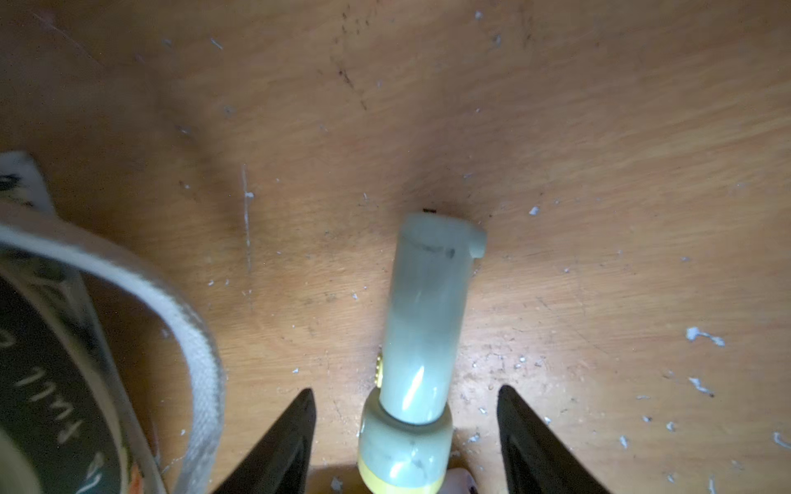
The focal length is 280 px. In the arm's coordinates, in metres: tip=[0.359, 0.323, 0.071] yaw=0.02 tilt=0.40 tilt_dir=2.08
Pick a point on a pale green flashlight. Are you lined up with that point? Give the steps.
Pale green flashlight: pixel (421, 326)
Going straight down, the gripper lands at: (419, 365)
Gap right in the picture: about 0.000 m
Gap up in the picture: about 0.016 m
Picture right, in the arm's axes = (cos(yaw), sin(yaw)) = (cos(0.02), sin(0.02)) = (1.000, 0.020)
Picture up, in the arm's axes = (-sin(yaw), cos(yaw)) = (-0.020, 1.000)
Move = gap right * picture right + gap up * picture up = 0.000 * (1.000, 0.020) + 0.016 * (-0.020, 1.000) = (0.000, 0.016) m
Target = tip + move = (0.359, 0.323) + (0.000, 0.016) = (0.359, 0.339) m
Distance to move = sqrt(0.000^2 + 0.016^2) = 0.016 m
Lined up (within 0.02 m)? 0.016 < 0.02, so yes
